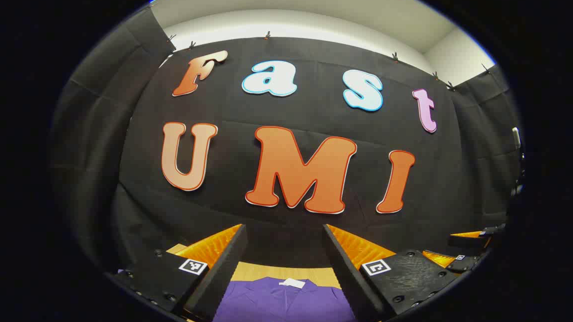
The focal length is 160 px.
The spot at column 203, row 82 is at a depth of 26 inches.
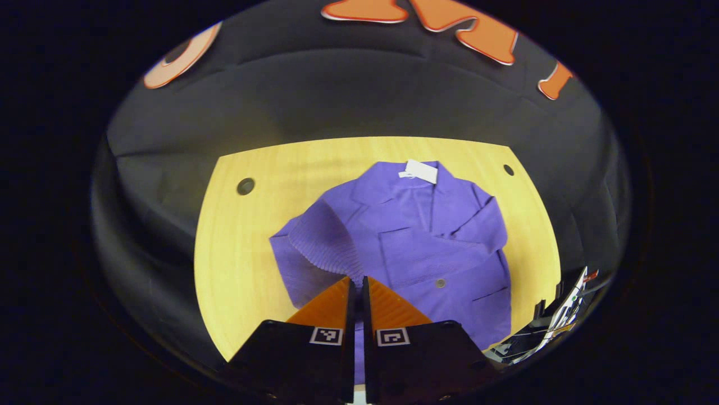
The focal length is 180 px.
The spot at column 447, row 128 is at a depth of 19 inches.
